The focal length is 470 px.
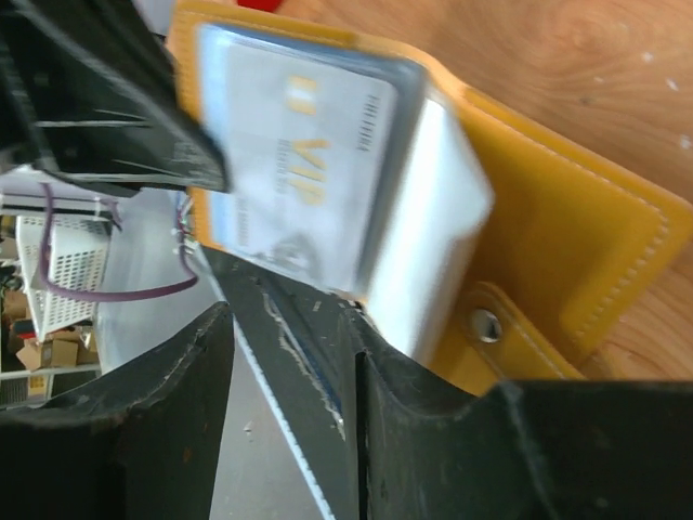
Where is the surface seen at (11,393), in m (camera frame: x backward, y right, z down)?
(-3.631, -2.814, 1.127)

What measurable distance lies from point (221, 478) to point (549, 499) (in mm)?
460

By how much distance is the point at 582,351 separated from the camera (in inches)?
4.54

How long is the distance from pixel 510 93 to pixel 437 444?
0.670 ft

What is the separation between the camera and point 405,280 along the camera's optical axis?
0.449 feet

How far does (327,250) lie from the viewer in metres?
0.173

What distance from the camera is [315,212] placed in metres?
0.163

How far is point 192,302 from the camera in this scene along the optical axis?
0.496 m

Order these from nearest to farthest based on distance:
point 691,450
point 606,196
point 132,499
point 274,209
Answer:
point 691,450 < point 132,499 < point 606,196 < point 274,209

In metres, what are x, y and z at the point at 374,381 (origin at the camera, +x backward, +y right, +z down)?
(-0.085, 0.005, 0.022)

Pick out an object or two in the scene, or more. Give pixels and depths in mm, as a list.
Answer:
- open holder (597, 217): 101 mm
- pale grey credit card (303, 163): 152 mm

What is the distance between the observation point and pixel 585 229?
4.09 inches

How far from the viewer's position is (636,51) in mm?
179

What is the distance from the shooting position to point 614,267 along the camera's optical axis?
0.103m

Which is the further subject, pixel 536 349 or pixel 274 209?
pixel 274 209

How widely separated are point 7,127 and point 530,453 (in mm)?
214

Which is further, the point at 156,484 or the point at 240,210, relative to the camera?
the point at 240,210

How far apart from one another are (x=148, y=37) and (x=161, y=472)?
15.8 centimetres
